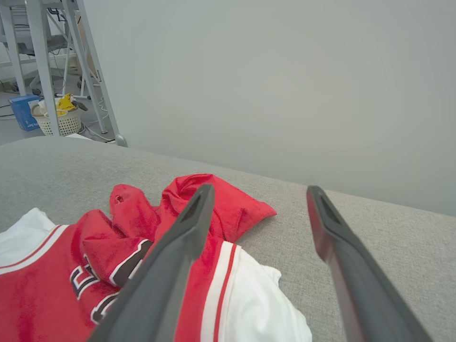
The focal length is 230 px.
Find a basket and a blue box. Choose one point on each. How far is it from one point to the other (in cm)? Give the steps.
Basket: pixel (70, 122), depth ≈ 134.5 cm
Blue box: pixel (21, 103), depth ≈ 139.1 cm
Offset across the image ≈ 38.4 cm
Depth offset = 139.1 − 134.5 = 4.6 cm
Total distance = √(offset across the image² + depth offset²) = √(38.4² + 4.6²) = 38.7 cm
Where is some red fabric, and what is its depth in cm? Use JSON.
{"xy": [21, 305], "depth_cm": 18.7}
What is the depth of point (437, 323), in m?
0.198
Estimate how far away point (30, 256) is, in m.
0.234
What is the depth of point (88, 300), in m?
0.184
